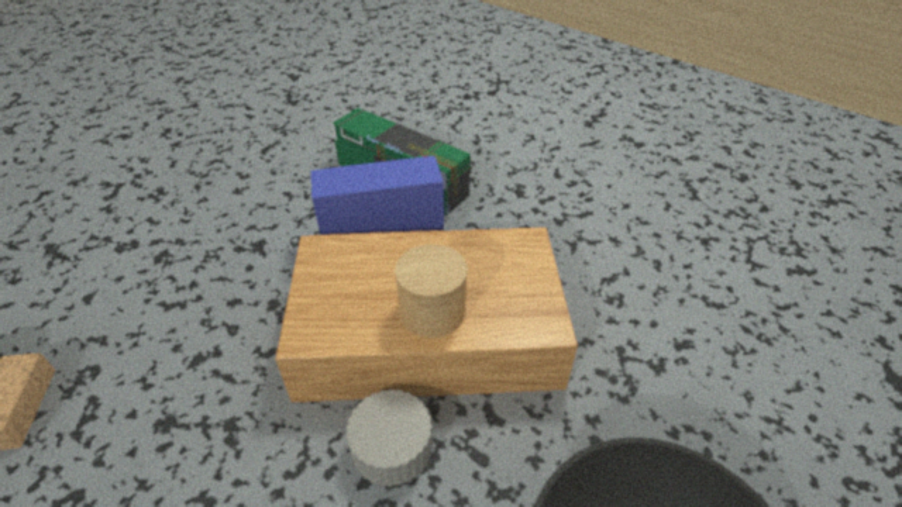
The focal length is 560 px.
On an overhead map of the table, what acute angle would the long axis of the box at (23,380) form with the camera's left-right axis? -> 83 degrees.
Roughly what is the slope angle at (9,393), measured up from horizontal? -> 1 degree.
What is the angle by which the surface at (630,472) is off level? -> 56 degrees.
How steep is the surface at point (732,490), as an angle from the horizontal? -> 71 degrees.
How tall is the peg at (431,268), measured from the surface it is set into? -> 0.04 m.
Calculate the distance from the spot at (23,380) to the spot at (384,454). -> 0.22 m.
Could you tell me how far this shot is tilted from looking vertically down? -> 46 degrees.
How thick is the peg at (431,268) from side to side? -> 0.04 m.
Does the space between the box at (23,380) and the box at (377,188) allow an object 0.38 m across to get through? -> No.
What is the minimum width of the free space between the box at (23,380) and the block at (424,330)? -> 0.15 m.
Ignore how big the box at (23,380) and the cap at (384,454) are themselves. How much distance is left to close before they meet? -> 0.19 m.
